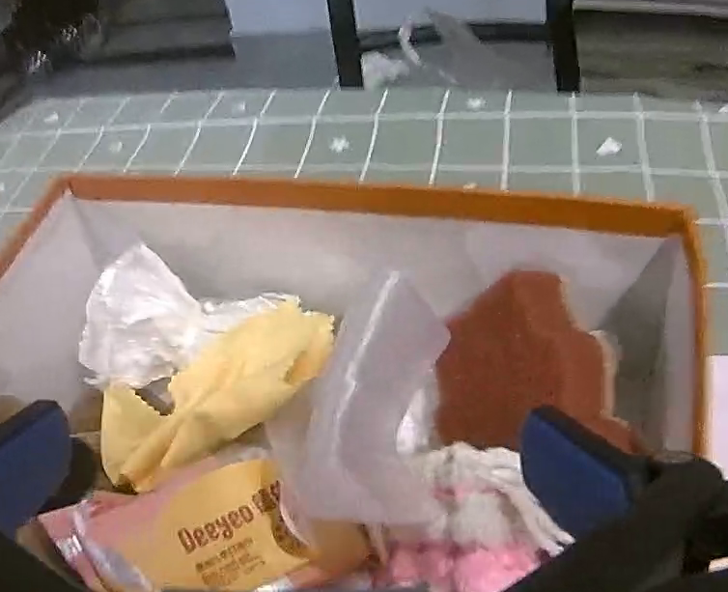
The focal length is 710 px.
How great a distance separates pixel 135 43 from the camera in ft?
7.706

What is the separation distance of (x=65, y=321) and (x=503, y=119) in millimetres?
322

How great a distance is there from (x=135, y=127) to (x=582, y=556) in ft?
1.842

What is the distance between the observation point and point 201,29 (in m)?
2.310

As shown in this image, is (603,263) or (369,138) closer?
(603,263)

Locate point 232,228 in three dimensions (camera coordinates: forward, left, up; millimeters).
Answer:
(333, 61, 31)

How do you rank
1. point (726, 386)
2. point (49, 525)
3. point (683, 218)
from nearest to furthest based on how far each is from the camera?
1. point (49, 525)
2. point (683, 218)
3. point (726, 386)

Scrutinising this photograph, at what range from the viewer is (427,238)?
30.8 cm

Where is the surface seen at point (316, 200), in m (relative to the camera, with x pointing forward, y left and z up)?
(0.309, 0.020, 0.041)

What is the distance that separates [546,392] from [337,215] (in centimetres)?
12.0

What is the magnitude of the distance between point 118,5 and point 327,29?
1.138 meters

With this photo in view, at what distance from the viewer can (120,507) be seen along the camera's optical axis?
0.238m

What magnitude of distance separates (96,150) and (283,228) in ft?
1.005

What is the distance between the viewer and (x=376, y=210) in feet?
0.998

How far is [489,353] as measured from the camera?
0.893 ft

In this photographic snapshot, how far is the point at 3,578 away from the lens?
62mm

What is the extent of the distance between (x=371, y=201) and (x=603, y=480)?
0.689 ft

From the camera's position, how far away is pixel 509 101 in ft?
1.661

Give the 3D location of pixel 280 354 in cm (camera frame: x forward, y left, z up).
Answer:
(27.7, 3.2, -2.3)

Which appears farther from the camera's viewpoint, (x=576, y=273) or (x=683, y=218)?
(x=576, y=273)

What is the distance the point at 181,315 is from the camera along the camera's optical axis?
323 millimetres

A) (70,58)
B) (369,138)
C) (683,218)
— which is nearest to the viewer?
(683,218)

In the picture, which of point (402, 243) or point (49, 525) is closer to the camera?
point (49, 525)
